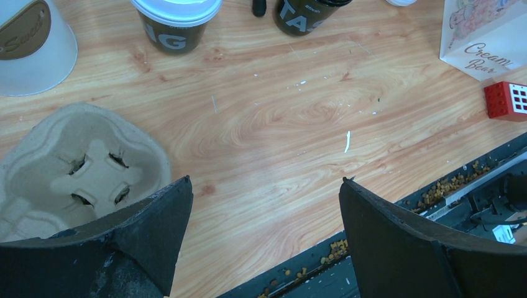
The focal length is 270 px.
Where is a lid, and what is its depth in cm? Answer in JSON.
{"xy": [174, 12], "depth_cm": 23.3}
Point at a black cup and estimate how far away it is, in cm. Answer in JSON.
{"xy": [176, 40], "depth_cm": 27.8}
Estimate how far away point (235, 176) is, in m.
0.327
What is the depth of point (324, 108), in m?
0.386
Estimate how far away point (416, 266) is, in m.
0.074
